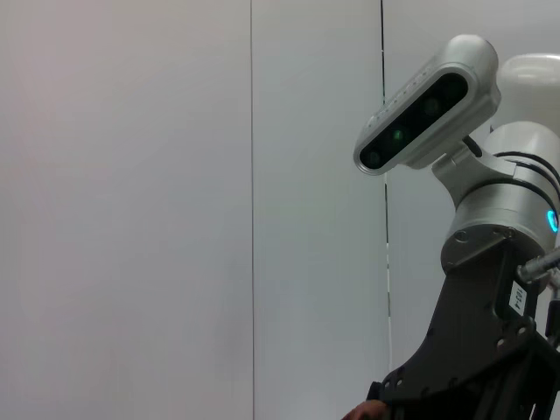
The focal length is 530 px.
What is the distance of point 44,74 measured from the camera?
1.531 ft

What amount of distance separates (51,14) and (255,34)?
293 millimetres

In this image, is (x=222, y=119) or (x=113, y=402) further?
(x=222, y=119)

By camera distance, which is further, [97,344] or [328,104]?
[328,104]

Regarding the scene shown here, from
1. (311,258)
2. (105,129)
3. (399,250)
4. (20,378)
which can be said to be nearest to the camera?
(20,378)

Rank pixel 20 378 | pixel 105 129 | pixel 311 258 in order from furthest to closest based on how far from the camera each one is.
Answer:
1. pixel 311 258
2. pixel 105 129
3. pixel 20 378

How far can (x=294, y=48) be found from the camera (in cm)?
77.8

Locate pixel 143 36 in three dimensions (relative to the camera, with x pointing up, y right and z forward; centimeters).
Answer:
(18.2, -13.4, 55.5)

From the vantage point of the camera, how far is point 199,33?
0.62 metres

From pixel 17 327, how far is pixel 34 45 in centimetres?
23.8

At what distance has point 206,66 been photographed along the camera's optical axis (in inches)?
24.59

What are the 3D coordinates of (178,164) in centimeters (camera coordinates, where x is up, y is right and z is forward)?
(5.2, -10.3, 57.9)

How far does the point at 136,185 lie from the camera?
532 millimetres

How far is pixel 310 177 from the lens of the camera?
786 mm

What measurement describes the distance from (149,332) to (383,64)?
70.3cm

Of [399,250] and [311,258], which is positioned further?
[399,250]

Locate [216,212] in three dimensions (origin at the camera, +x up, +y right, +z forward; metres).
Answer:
(0.000, -0.067, 0.620)

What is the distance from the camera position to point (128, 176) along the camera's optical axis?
52.6cm

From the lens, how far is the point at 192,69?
0.61 metres

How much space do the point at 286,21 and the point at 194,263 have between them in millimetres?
390

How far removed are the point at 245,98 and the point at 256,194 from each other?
4.86 inches

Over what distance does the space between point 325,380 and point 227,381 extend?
0.22 m

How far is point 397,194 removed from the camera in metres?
0.98
